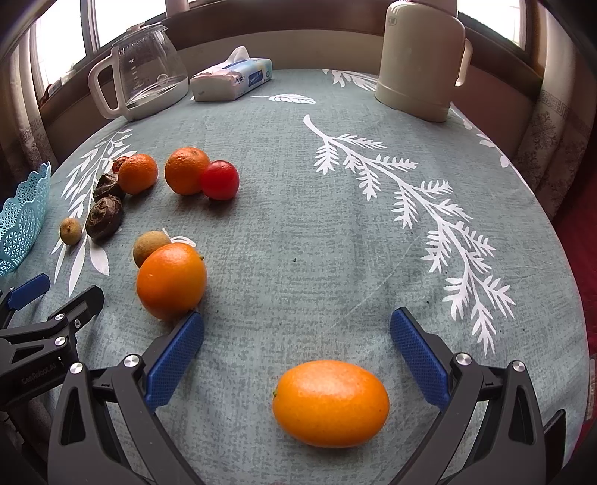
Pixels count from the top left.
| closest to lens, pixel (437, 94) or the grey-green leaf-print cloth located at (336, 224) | grey-green leaf-print cloth located at (336, 224) |
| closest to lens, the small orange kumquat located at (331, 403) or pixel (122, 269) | small orange kumquat located at (331, 403) |
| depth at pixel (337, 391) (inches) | 2.5 |
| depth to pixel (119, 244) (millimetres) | 142 |
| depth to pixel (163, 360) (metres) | 0.068 |
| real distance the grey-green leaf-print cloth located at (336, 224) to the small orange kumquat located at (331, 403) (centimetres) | 10.4 |
